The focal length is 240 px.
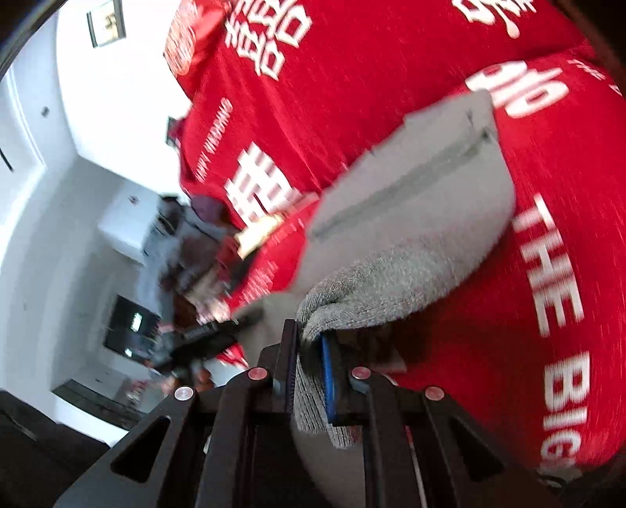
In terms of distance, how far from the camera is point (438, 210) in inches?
9.06

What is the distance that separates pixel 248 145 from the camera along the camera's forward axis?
68.3cm

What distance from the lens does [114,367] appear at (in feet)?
13.290

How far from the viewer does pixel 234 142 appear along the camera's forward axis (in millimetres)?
697

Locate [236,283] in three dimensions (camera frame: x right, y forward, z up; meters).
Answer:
(-0.271, 0.886, -0.061)

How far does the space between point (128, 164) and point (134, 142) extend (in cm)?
36.7

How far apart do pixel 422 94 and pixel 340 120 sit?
19.3 cm

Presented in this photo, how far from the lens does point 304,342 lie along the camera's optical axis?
11.1 cm

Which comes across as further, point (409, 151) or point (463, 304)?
point (409, 151)

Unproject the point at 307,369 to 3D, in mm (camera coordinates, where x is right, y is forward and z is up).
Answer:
(-1, 112, -50)

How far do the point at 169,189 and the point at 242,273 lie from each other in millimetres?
1385

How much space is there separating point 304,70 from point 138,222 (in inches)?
130.85

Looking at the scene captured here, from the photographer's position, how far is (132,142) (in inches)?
47.64

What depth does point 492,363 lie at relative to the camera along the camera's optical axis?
5.10 inches

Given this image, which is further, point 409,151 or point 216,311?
point 216,311

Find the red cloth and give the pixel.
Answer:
(548, 235)

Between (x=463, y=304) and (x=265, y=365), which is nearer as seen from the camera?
(x=265, y=365)

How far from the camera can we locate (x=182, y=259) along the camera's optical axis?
0.855 metres
